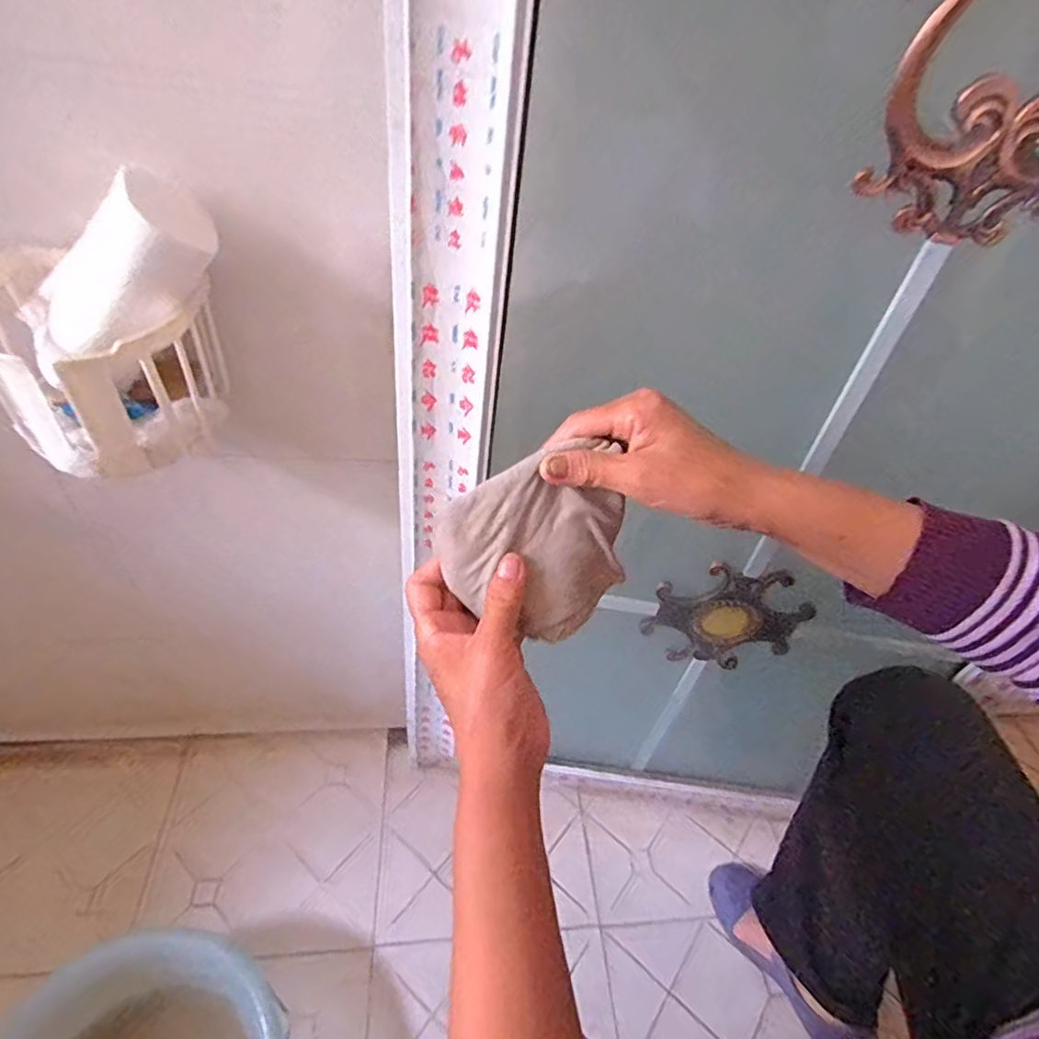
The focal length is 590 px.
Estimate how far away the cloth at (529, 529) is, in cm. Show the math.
Endpoints: (541, 449), (541, 642)
True size ≈ 11.7 cm
Size in pixels = 642 - 449 = 193 px
Distance = focal length · true size / size in pixels = 590 · 11.7 / 193 = 35.8 cm
